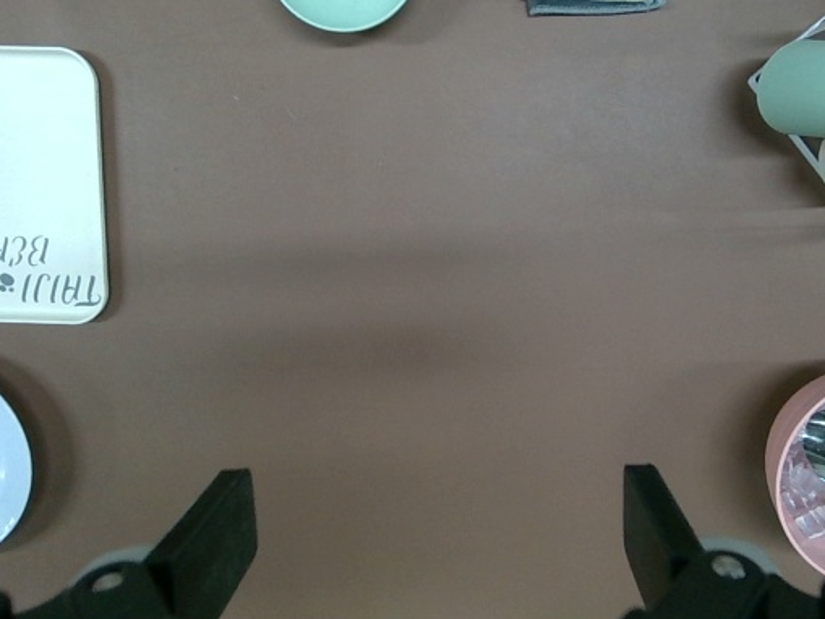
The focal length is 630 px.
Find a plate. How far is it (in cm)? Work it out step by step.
Position in the image: (33, 248)
Edge pixels: (34, 47), (34, 321)
Apparent size = 321 - 47 = 274 px
Real size ≈ 26.5 cm
Distance from the camera = focal length * real size / apparent size = 630 * 26.5 / 274 = 60.9 cm
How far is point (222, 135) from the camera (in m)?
0.595
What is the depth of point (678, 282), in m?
0.599
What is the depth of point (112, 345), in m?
0.623
